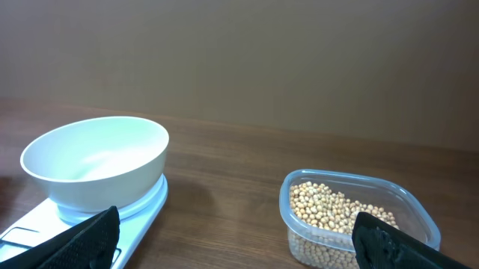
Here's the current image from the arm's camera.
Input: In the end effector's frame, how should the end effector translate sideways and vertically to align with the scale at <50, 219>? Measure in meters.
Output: The gripper should go 0.229 m left and 0.145 m down.
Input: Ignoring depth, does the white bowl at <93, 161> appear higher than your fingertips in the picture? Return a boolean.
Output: True.
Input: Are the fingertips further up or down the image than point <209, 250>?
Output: The fingertips are further up in the image.
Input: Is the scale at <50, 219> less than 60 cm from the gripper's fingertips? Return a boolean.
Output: True
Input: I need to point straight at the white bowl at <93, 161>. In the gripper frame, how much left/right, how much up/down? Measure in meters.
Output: You'd move 0.220 m left and 0.120 m down.
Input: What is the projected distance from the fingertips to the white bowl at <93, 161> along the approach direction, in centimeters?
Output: 24.3 cm along the approach axis.
